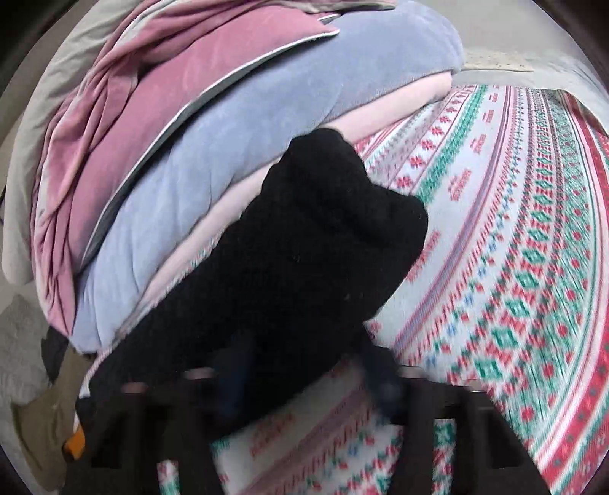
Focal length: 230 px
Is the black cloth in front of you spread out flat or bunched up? It is bunched up rather than spread out flat.
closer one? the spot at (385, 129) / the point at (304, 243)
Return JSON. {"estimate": "point at (304, 243)"}
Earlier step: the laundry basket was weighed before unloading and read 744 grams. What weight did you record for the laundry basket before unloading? 744 grams
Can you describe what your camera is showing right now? A dark cloth item lies on a white fabric with red and green patterned stripes, beside a pile of pink, blue and grey soft items, with your gripper fingers at the bottom.
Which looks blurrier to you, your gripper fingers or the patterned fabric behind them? The gripper fingers at the bottom look blurrier than the patterned fabric.
